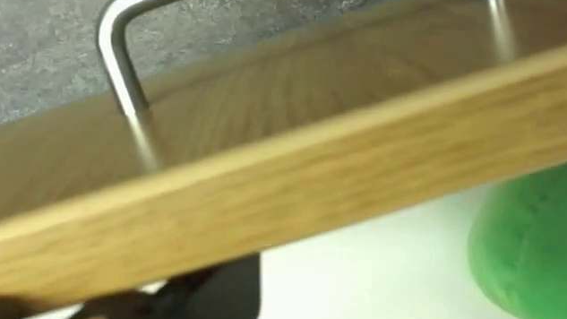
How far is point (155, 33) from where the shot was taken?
3.058 feet

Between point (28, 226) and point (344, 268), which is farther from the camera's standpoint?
point (344, 268)

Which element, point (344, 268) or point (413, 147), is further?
point (344, 268)

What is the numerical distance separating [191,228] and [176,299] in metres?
0.014

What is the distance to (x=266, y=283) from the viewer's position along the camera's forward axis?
247 millimetres

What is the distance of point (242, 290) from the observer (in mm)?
124

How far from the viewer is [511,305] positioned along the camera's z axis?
0.666 feet

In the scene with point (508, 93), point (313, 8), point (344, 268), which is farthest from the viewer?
point (313, 8)

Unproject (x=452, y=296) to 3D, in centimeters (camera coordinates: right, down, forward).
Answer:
(6.3, 5.1, 24.9)

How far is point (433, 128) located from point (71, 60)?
0.915 m

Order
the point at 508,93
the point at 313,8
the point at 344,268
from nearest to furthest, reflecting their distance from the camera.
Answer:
the point at 508,93 → the point at 344,268 → the point at 313,8

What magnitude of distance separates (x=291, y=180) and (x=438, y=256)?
0.502ft

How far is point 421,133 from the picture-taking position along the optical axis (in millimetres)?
103

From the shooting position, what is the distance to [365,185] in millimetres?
106

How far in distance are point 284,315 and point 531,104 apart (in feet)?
0.549

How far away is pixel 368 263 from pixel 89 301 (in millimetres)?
148

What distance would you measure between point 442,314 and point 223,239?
0.165m

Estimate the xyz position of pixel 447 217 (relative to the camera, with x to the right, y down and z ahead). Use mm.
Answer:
(59, 21, 239)

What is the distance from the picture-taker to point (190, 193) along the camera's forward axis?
4.15 inches

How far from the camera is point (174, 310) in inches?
4.34

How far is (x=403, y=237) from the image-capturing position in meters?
0.242

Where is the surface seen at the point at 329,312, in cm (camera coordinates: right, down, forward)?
(1.7, 5.8, 25.0)
